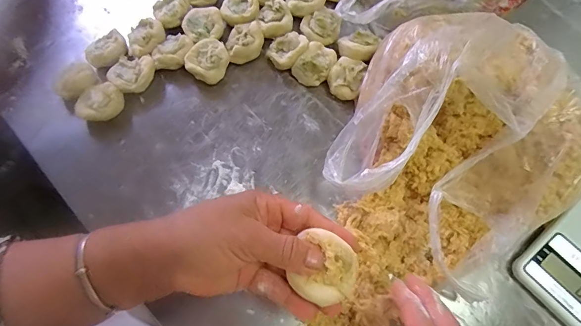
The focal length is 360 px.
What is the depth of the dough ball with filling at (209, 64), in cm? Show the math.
Edges: (223, 43), (194, 76)
Real size ≈ 5.3 cm
Size in the image = √((223 − 194)² + (76 − 43)²) = 44 px
Depth = focal length × real size / size in the image = 360 × 5.3 / 44 = 43.4 cm
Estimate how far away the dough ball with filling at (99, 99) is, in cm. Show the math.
Edges: (74, 105), (124, 105)
Real size ≈ 5.8 cm
Size in the image = 124 − 74 = 50 px
Depth = focal length × real size / size in the image = 360 × 5.8 / 50 = 41.8 cm
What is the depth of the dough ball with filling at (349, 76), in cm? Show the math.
Edges: (352, 59), (339, 99)
Real size ≈ 5.1 cm
Size in the image = √((352 − 339)² + (99 − 59)²) = 42 px
Depth = focal length × real size / size in the image = 360 × 5.1 / 42 = 43.7 cm
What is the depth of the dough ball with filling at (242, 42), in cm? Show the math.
Edges: (243, 23), (243, 64)
Real size ≈ 5.0 cm
Size in the image = 64 − 23 = 41 px
Depth = focal length × real size / size in the image = 360 × 5.0 / 41 = 43.9 cm
